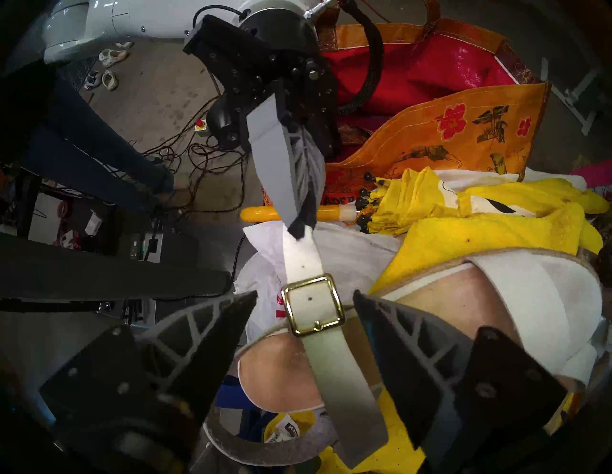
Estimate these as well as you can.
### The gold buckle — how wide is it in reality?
2.8 cm

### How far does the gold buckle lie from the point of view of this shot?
11.4 cm

